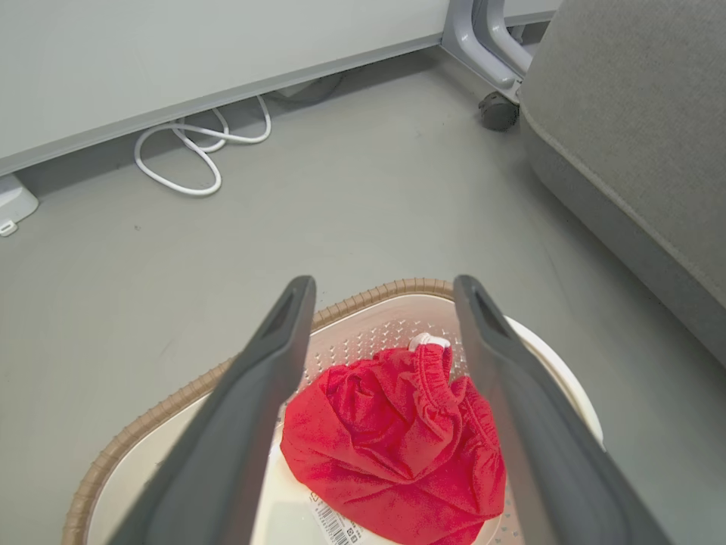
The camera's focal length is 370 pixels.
Operator: At which pixel can you see a cream basket, and how far away, in cm?
Robot: (140,431), 23 centimetres
Operator: Locate a crumpled red garment with one point.
Robot: (396,439)
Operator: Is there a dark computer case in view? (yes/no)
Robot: No
